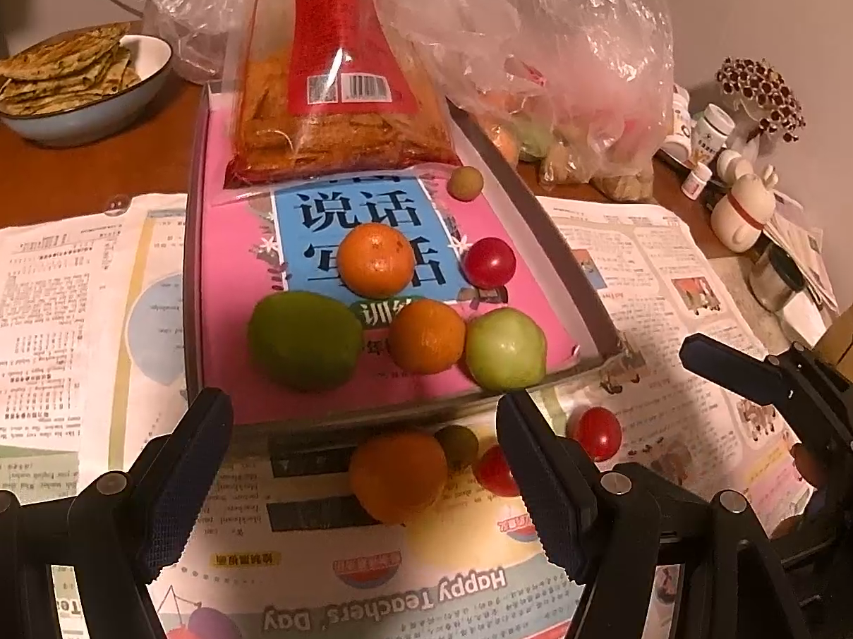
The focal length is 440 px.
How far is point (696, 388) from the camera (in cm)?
25.2
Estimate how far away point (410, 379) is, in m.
0.22
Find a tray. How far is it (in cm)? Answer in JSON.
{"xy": [572, 283], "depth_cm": 25.8}
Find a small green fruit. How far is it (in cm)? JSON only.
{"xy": [457, 444], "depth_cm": 18.9}
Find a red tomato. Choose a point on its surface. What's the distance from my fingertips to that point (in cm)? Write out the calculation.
Where the fingertips would meet: at (368, 392), depth ≈ 13.1 cm
Red tomato: at (489, 261), depth ≈ 25.2 cm
Ahead = object depth − fingertip depth = 25.2 − 13.1 = 12.1 cm
Right of the fingertips ≈ 7.2 cm
Down from the fingertips ≈ -4.6 cm
Straight-line distance = √(ahead² + right² + down²) = √(12.1² + 7.2² + (-4.6)²) = 14.8 cm
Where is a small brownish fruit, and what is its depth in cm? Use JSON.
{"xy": [464, 183], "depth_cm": 31.1}
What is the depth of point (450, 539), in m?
0.17
